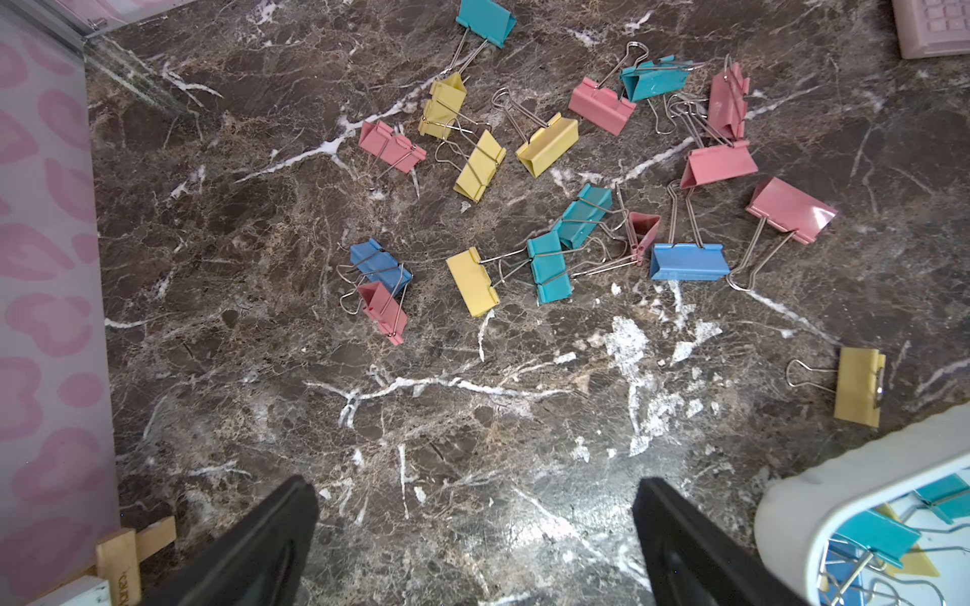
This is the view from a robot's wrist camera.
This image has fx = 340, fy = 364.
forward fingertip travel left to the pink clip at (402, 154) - 25.3 centimetres
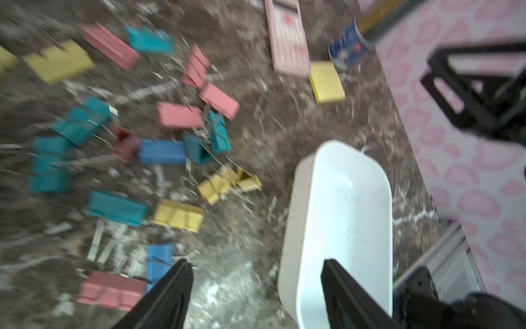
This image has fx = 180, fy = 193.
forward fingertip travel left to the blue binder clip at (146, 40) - 22.2 centimetres
